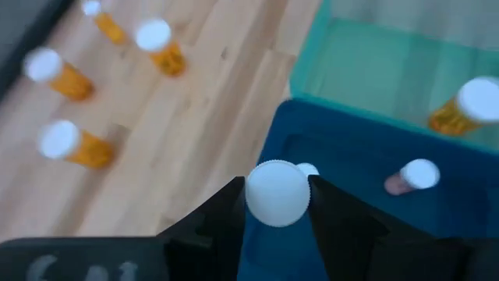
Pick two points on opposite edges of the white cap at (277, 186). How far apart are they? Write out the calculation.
Real size ~ 2.4 cm
Edges: (277, 160), (277, 226)
Size in the image = 226 - 160 = 66 px
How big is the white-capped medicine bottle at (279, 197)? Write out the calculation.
Real size ~ 2.4 cm
Edges: (276, 226), (284, 160)
Size in the image = sqrt((284 - 276)**2 + (226 - 160)**2) = 66 px
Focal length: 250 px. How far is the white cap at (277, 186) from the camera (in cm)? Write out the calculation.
Distance from the camera = focal length * real size / size in the image = 250 * 2.4 / 66 = 9.1 cm
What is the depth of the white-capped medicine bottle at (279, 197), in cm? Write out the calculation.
Distance from the camera = focal length * real size / size in the image = 250 * 2.4 / 66 = 9.1 cm
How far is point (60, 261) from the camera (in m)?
0.036
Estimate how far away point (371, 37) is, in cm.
34.3
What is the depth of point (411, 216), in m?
0.267
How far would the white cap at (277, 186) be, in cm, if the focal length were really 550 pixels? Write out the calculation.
Distance from the camera = focal length * real size / size in the image = 550 * 2.4 / 66 = 20.0 cm
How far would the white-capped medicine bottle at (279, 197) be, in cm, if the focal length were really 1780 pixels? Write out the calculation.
Distance from the camera = focal length * real size / size in the image = 1780 * 2.4 / 66 = 64.7 cm
